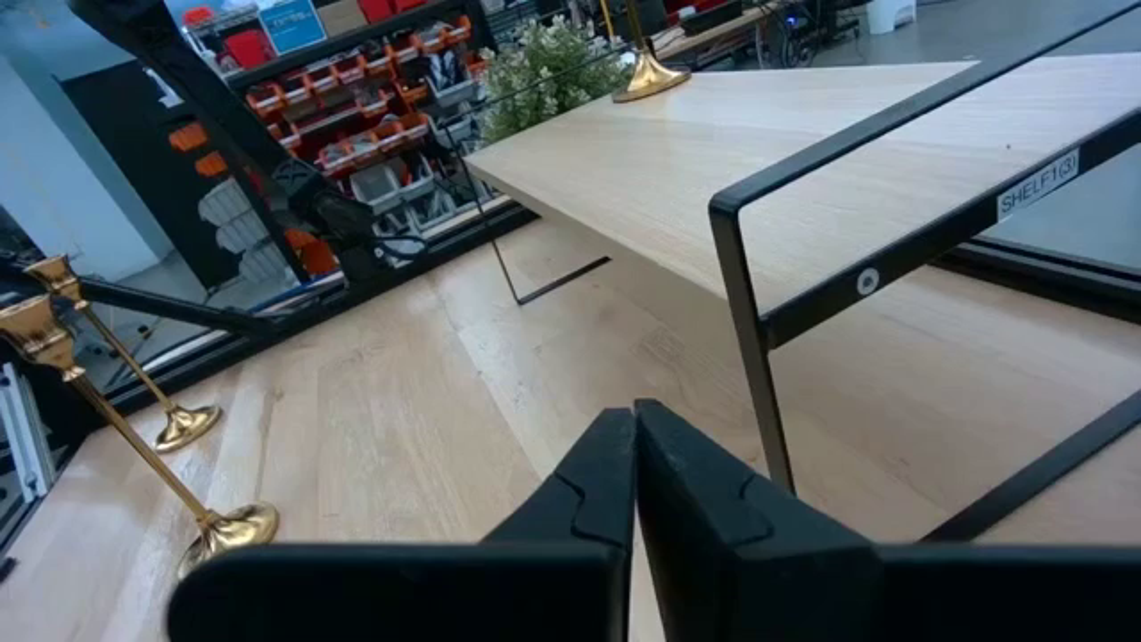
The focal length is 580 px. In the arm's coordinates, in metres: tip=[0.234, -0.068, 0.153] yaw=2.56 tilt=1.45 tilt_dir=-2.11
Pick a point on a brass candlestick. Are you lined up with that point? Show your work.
Brass candlestick: pixel (41, 339)
Where the gripper would land, going straight down: below the image
Offset right in the image ≈ -0.300 m
Offset up in the image ≈ 0.172 m
Image right, in the arm's axes = (cos(yaw), sin(yaw)) = (cos(2.56), sin(2.56)) = (-0.836, 0.549)
Image up, in the arm's axes = (-sin(yaw), cos(yaw)) = (-0.549, -0.836)
Move = offset right · image right + offset up · image up = -0.300 · (-0.836, 0.549) + 0.172 · (-0.549, -0.836) = (0.156, -0.308) m
New position = tip + move = (0.234, -0.068) + (0.156, -0.308) = (0.390, -0.376) m
Length of the move = √(0.156² + (-0.308)²) = 0.345 m
Lined up (within 0.02 m)? 0.345 ≥ 0.02, so no
